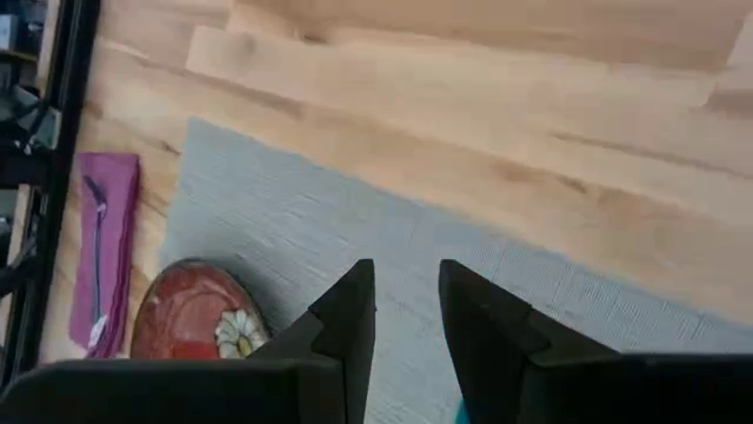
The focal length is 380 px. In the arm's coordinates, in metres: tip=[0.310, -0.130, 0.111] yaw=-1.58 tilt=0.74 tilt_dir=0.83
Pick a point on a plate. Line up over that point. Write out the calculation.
Plate: at (200, 323)
Spot straight below the gripper: (514, 267)
Error right in the picture: about -0.264 m
Error up in the picture: about -0.052 m
Picture right, in the arm's axes = (cos(yaw), sin(yaw)) = (cos(-1.58), sin(-1.58)) = (-0.009, -1.000)
Picture up, in the arm's axes = (-sin(yaw), cos(yaw)) = (1.000, -0.009)
Move = error right * picture right + error up * picture up = -0.264 * (-0.009, -1.000) + (-0.052) * (1.000, -0.009) = (-0.050, 0.264) m
Goal = tip + move = (0.310, -0.130) + (-0.050, 0.264) = (0.260, 0.134) m
Distance to move = sqrt((-0.050)^2 + 0.264^2) = 0.269 m
Lined up already (within 0.02 m)? 0.269 >= 0.02, so no
